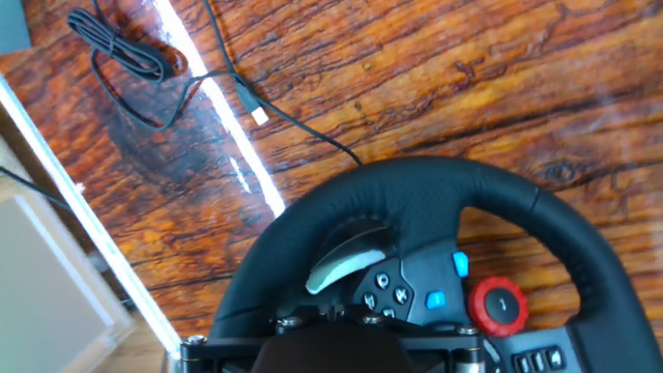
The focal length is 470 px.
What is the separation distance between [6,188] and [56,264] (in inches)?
13.36

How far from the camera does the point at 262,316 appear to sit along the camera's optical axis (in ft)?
0.835

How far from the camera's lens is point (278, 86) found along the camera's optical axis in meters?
0.394

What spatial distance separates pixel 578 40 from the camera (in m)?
0.305

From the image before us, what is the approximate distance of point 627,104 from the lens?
310 millimetres

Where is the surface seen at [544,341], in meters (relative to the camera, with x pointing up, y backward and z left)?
(-0.089, -0.284, -0.126)

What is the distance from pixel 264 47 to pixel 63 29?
214 millimetres

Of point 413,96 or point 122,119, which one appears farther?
point 122,119

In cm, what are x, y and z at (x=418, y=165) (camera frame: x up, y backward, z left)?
(1.7, -28.8, -5.1)

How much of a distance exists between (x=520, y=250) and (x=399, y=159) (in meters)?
0.160

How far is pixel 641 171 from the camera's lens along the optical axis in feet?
1.067

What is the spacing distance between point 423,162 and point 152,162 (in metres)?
0.310

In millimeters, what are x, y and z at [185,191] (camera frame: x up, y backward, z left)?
(2, -485, 155)

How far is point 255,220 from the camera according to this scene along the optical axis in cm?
47.0

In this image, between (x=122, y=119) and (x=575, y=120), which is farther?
(x=122, y=119)

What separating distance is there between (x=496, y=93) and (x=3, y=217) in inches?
75.66

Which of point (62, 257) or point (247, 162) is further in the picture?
point (62, 257)

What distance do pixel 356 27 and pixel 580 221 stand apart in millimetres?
205

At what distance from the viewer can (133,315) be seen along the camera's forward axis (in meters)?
2.041

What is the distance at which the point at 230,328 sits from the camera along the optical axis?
0.249 meters

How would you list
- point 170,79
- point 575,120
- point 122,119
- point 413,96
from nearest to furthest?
1. point 575,120
2. point 413,96
3. point 170,79
4. point 122,119

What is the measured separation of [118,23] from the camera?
42.2 centimetres

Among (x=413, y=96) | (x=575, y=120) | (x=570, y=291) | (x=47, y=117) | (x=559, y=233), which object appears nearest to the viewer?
(x=559, y=233)
